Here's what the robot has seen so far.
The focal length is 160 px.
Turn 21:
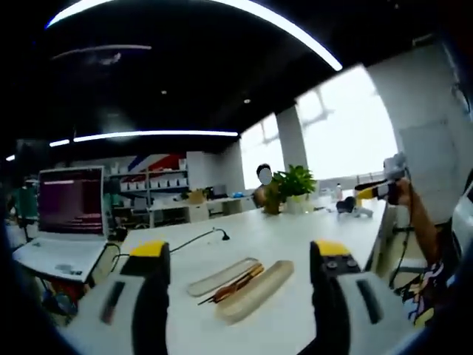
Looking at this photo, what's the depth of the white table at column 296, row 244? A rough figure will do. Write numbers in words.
fifty-two centimetres
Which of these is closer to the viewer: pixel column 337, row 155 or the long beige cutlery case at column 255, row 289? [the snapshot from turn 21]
the long beige cutlery case at column 255, row 289
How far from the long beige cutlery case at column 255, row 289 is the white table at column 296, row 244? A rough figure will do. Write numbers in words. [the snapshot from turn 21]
twenty-nine centimetres
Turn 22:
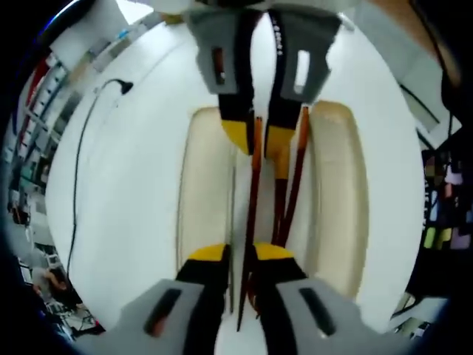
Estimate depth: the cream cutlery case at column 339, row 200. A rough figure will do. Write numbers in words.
twelve centimetres
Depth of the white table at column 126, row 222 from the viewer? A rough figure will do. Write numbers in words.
fifteen centimetres
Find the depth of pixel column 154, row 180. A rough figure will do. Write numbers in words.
sixteen centimetres
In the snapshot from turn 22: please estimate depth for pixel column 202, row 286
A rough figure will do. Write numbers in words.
six centimetres
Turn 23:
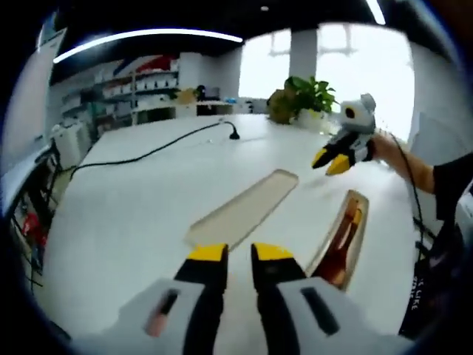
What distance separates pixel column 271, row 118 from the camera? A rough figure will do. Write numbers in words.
one hundred four centimetres
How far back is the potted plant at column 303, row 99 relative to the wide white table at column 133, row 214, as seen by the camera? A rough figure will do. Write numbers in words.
sixty-six centimetres
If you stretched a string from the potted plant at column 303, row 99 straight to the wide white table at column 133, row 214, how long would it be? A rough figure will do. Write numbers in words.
one hundred two centimetres
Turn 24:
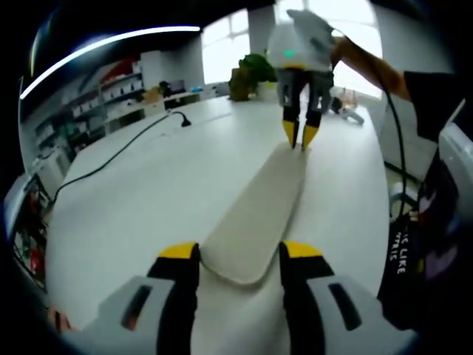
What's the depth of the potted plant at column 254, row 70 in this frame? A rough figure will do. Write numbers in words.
eighty-one centimetres
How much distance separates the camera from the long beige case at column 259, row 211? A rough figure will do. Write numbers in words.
fifteen centimetres
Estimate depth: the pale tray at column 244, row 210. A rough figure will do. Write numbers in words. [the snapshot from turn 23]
twenty-one centimetres
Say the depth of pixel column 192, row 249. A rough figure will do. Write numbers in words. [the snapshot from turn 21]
sixty centimetres
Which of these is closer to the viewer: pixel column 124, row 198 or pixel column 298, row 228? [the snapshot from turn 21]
pixel column 298, row 228
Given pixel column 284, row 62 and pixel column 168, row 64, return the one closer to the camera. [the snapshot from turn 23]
pixel column 284, row 62
